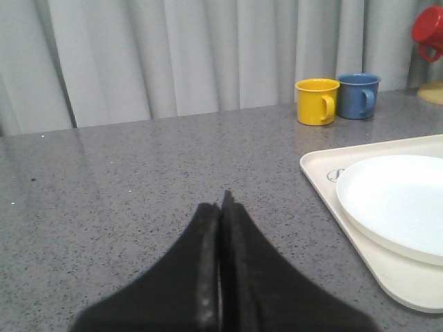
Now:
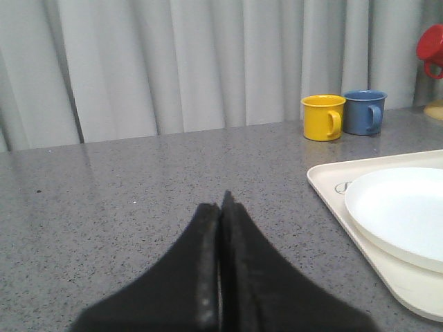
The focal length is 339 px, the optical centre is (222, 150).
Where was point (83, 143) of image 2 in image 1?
[75, 128]
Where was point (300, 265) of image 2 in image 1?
[292, 255]
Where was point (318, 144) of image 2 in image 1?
[311, 129]
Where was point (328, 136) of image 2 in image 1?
[321, 121]
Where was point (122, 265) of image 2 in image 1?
[119, 256]
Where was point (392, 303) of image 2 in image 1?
[378, 293]
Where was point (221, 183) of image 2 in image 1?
[215, 171]
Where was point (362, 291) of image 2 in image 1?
[350, 281]
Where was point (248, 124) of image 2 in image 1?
[242, 107]
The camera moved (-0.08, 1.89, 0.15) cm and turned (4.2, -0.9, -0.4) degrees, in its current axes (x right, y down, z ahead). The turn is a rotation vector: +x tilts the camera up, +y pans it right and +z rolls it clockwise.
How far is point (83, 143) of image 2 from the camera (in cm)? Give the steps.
Match in image 1: (75, 128)
Lens distortion: small
With the camera's turn undone = (75, 128) rotated by (-4.2, 0.9, 0.4) degrees = (82, 152)
Disparity in y = 152 − 143 = 9 px, too small to triangulate
Depth by eye ≈ 72.3 cm
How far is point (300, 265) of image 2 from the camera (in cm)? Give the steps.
Match in image 1: (292, 255)
Lens distortion: small
With the camera's turn undone = (292, 255) rotated by (-4.2, 0.9, 0.4) degrees = (299, 284)
Disparity in y = 284 − 265 = 19 px
Pixels from centre = 284 − 150 = 134 px
Depth = (focal length × move down − pixels from centre × move ahead) ÷ disparity = (339 × 1.89 − 134 × 0.15) ÷ 19 = (640.71 − 20.1) ÷ 19 = 620.61 ÷ 19 = 32.7 cm
